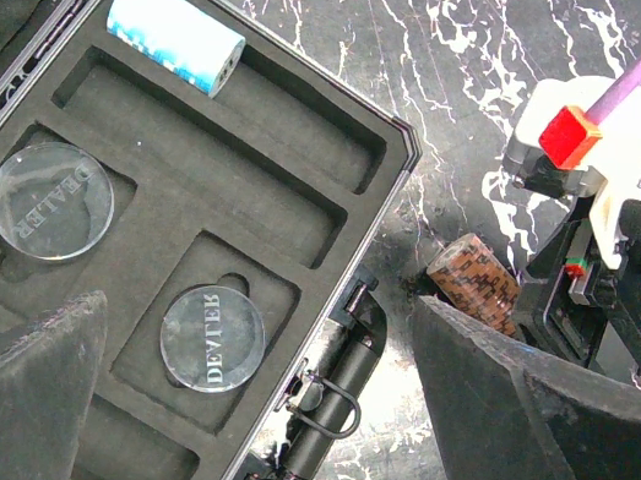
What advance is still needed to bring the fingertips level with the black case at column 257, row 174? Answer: 15.2 centimeters
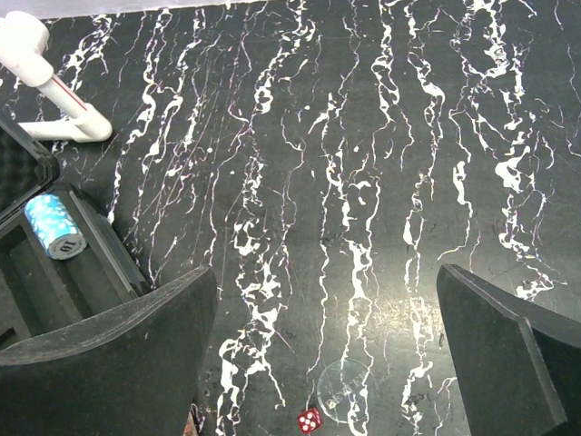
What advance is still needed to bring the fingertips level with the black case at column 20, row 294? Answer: 13.6 centimeters
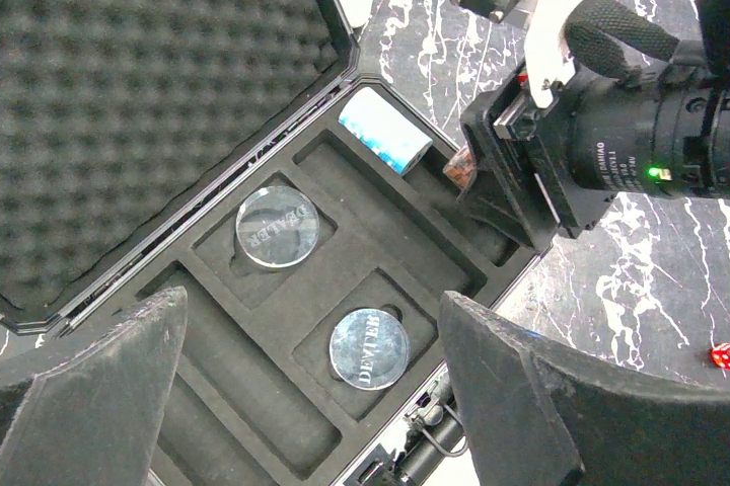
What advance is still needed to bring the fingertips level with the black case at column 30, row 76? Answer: 16.9 centimeters
